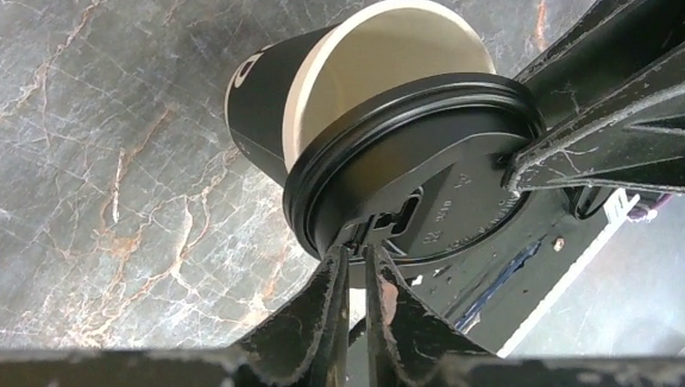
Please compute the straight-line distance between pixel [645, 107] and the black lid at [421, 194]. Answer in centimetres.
Around 6.6 cm, point to point.
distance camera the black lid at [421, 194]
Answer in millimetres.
Roughly 149 mm from the viewpoint.
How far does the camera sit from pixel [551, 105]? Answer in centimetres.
About 16.0 cm from the camera.
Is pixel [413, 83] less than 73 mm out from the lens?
no
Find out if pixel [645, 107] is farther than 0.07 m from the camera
yes
